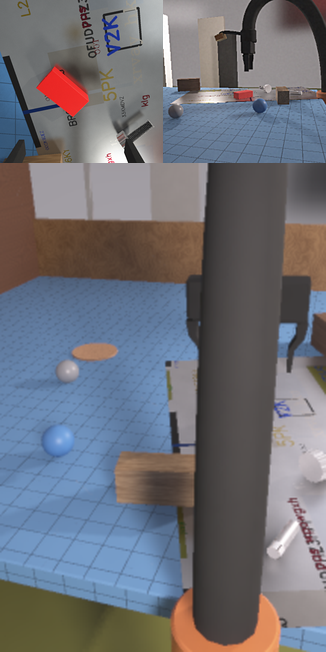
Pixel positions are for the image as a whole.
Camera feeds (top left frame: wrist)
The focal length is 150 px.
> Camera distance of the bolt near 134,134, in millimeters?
260 mm.
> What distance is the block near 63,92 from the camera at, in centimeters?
22.9 cm.
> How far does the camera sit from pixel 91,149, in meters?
0.295 m.
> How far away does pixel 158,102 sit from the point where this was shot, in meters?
0.269 m.
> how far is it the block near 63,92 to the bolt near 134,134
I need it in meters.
0.146 m.
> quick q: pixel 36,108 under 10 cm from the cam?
No.
